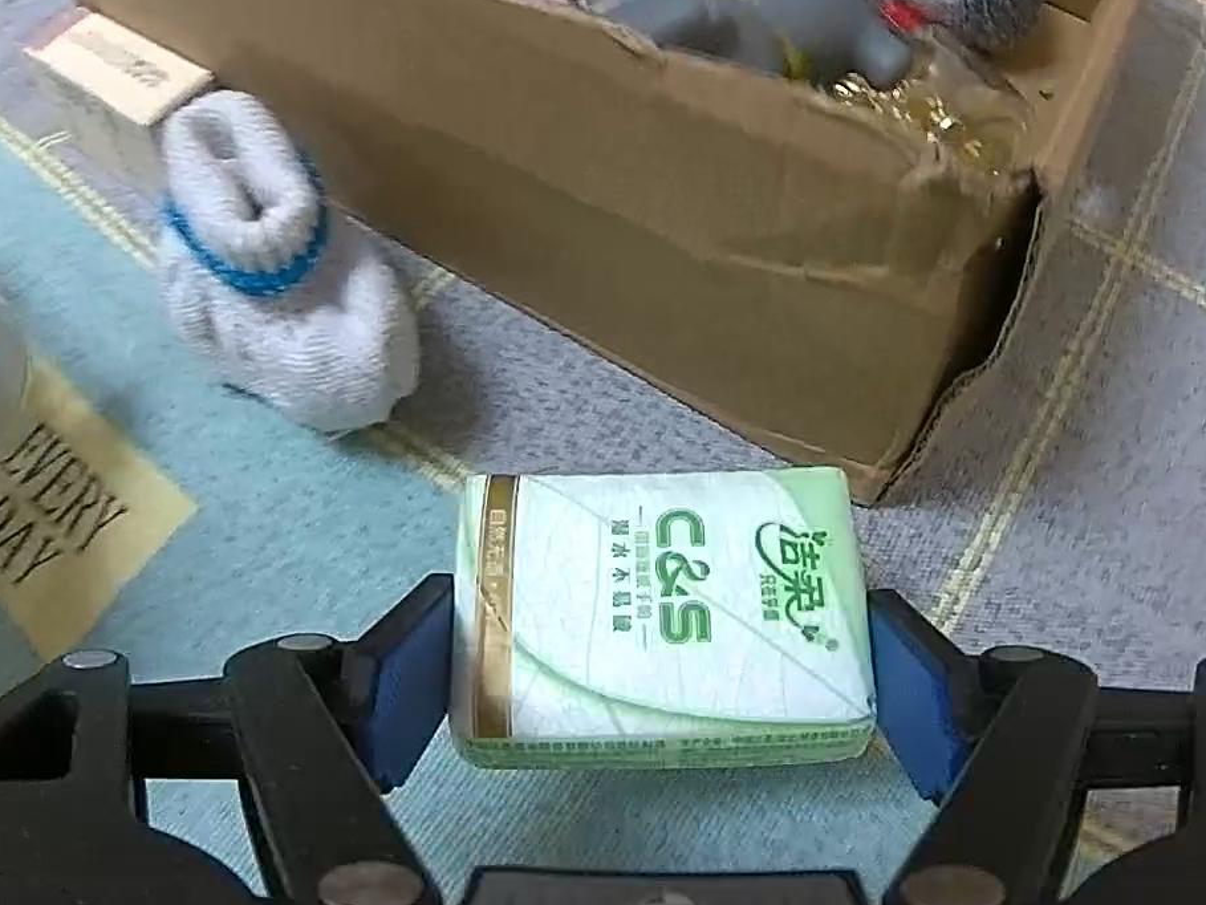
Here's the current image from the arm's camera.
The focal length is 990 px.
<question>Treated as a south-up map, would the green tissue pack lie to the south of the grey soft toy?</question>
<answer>No.</answer>
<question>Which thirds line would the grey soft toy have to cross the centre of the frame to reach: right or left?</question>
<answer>Left.</answer>
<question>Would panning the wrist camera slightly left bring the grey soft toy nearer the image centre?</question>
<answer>No.</answer>
